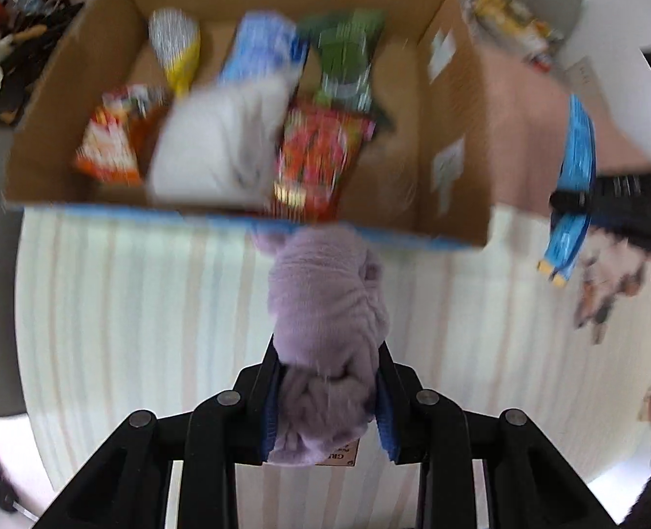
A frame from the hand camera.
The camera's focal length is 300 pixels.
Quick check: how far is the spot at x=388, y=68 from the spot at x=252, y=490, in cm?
Roughly 47 cm
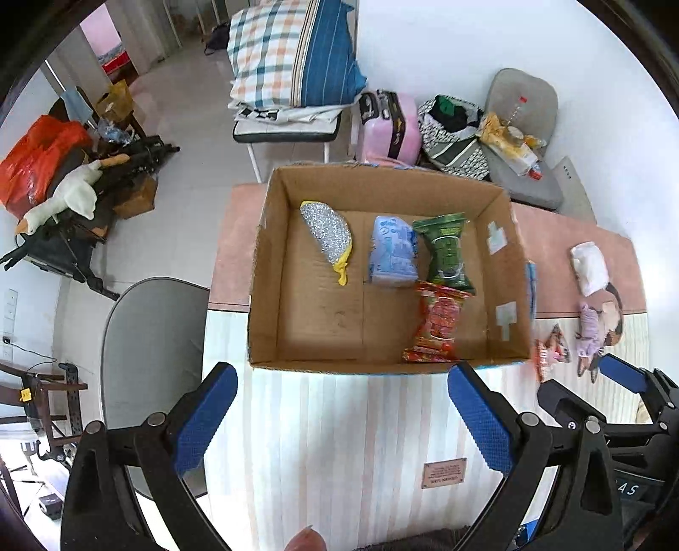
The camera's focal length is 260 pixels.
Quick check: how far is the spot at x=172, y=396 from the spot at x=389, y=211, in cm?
Roughly 47 cm
